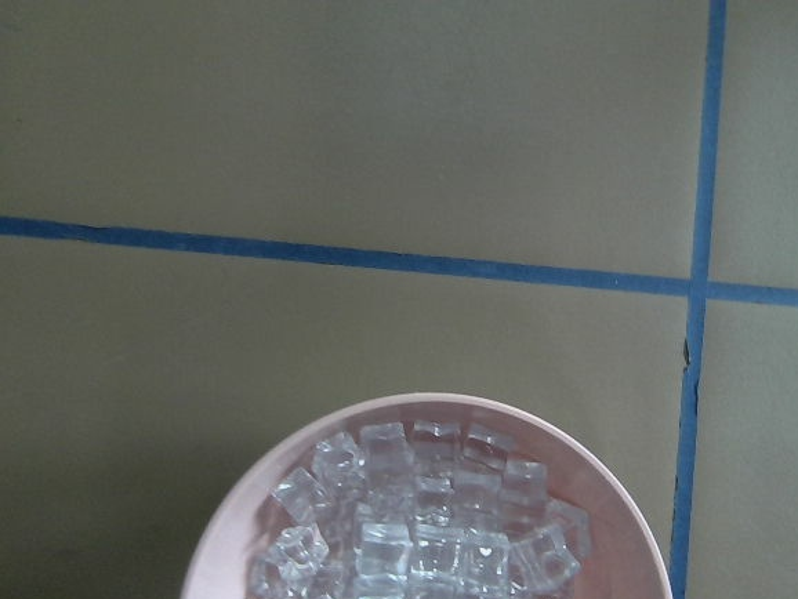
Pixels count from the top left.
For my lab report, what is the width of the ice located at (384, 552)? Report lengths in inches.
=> About 0.9 inches, judging by the image.
